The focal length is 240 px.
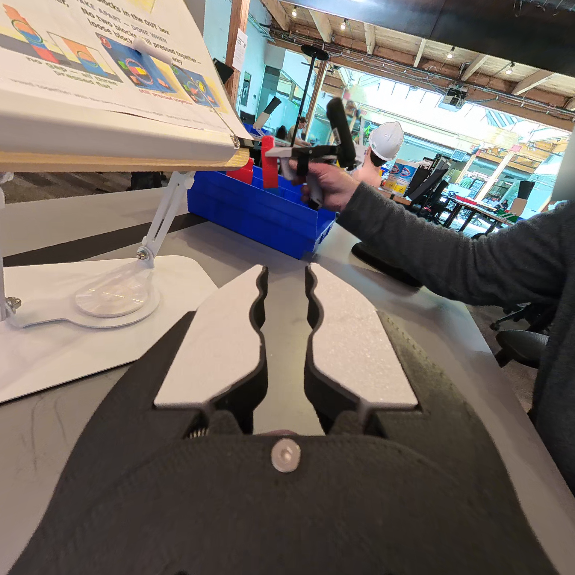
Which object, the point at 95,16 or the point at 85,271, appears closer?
the point at 95,16

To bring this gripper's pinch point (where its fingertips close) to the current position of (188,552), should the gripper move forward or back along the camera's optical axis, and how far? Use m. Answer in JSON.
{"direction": "back", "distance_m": 0.105}

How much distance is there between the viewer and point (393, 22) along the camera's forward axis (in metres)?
3.138

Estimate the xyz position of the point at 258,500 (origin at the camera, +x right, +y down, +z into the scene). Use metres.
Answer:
(-0.005, 0.038, 0.043)

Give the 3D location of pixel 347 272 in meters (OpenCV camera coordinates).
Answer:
(0.123, -0.030, 0.493)

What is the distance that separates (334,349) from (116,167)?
6.94 inches

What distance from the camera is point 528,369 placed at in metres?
1.796

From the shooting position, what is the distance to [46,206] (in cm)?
37.6

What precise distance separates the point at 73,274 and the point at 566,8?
4453 mm

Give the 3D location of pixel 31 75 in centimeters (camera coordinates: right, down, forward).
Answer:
(-11.9, -9.8, 11.2)

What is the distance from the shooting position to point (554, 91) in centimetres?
499.9

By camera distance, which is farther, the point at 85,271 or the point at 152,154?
the point at 85,271

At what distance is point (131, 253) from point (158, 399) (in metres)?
0.343

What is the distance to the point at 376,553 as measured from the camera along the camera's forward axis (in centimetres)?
3.8

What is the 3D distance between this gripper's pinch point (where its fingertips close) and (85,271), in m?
0.270

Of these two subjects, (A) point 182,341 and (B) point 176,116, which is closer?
(A) point 182,341

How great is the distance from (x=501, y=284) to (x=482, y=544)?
51.8 centimetres

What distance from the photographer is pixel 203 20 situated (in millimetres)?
4625

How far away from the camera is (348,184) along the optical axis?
47.9cm

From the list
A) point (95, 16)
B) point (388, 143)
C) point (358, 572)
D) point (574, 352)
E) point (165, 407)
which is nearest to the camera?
point (358, 572)

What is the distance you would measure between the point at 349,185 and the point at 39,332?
49.5 centimetres

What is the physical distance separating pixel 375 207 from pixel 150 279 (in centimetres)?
41.1

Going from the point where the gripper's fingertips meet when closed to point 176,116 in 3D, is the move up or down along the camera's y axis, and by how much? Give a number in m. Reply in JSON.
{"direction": "up", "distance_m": 0.122}

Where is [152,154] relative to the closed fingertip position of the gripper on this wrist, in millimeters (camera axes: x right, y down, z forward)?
(-95, -84, 27)

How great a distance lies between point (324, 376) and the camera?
6.9 centimetres

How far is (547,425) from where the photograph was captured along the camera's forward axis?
0.918ft

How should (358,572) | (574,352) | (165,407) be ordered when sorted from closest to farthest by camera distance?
(358,572)
(165,407)
(574,352)
